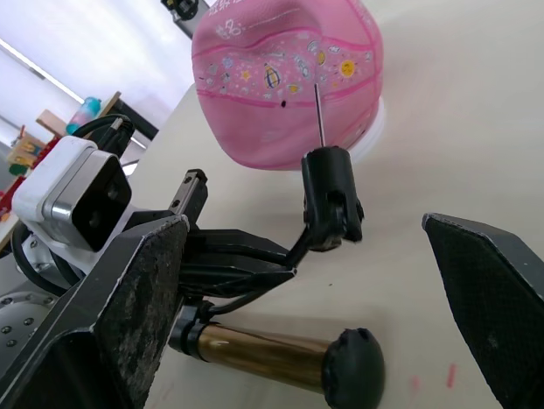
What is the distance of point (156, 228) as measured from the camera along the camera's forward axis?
0.083m

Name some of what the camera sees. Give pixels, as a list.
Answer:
- needle (318, 114)

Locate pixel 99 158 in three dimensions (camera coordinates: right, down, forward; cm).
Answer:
(-8.1, -2.2, 16.1)

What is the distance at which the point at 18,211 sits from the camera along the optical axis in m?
0.148

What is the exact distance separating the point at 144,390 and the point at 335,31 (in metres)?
0.238

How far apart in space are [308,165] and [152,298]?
0.316ft

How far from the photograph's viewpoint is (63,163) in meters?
0.155

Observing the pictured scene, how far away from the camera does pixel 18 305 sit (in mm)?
216

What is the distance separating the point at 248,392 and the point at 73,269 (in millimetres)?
138

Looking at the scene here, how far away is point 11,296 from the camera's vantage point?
0.711 ft

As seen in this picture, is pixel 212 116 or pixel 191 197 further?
pixel 212 116

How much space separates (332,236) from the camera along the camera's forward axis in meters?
0.142

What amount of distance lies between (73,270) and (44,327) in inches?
6.33

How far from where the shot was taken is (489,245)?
0.237 feet

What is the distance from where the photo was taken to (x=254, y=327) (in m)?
0.261

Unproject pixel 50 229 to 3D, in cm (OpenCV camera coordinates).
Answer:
(-10.2, 1.2, 15.6)

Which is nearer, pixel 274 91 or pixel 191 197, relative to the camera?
pixel 191 197
